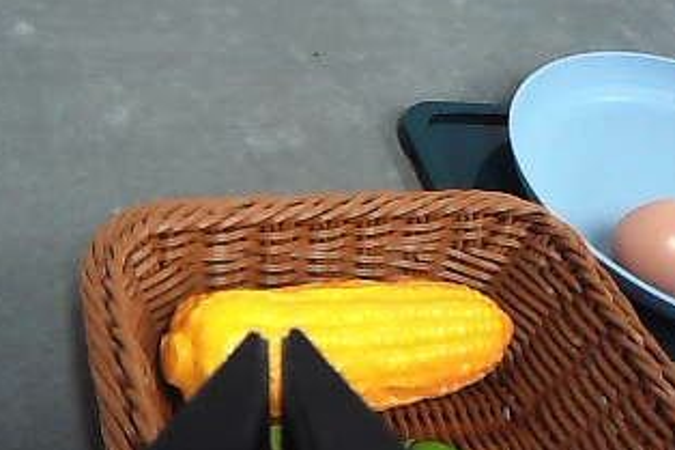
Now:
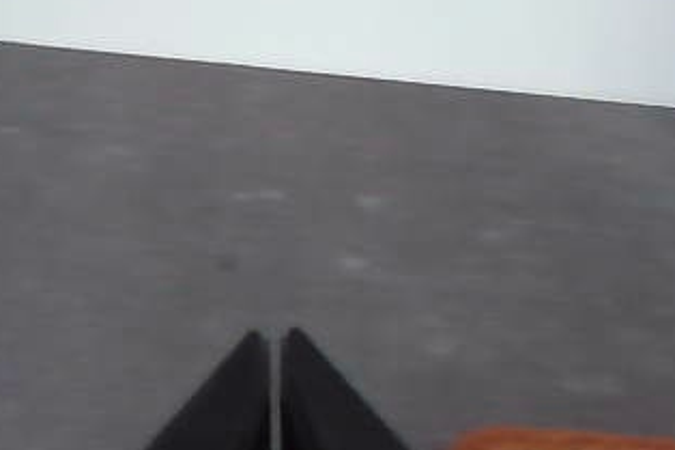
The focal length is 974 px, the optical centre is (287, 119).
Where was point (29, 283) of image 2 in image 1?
out of view
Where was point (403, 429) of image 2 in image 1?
[70, 207]
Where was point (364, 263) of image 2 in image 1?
[35, 28]
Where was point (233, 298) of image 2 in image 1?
out of view
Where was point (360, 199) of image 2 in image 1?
out of view
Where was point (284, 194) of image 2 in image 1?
out of view
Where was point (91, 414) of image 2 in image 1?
out of view
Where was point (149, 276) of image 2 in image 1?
out of view
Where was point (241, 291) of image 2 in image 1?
out of view
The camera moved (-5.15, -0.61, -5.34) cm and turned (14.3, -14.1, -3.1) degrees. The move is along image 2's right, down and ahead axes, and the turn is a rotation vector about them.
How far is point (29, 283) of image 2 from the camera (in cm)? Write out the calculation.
Same point in image 1: out of view, so can't triangulate
Depth: about 54.3 cm
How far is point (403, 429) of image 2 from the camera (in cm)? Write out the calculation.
Same point in image 1: (70, 207)
Lens distortion: small
With the camera's turn undone = (70, 207) rotated by (-14.3, 14.1, 3.1) degrees = (298, 453)
Parallax in x = 298 - 403 = -105 px
Pixels from centre = 298 - 287 = 11 px
Depth = (focal length * move right - pixels from centre * move ahead) / parallax = (974 * (-5.15) - 11 * (-5.34)) / (-105) = (-5016.1 - (-58.74)) / (-105) = -4957.36 / (-105) = 47.2 cm
